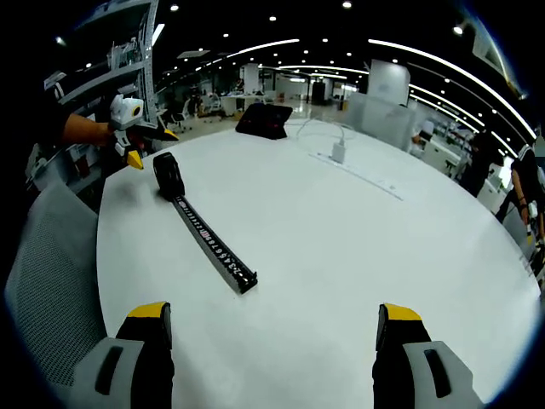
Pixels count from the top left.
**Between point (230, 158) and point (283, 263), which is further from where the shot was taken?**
point (230, 158)

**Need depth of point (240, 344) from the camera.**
approximately 13.6 cm

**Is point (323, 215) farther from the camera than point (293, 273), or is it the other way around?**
point (323, 215)

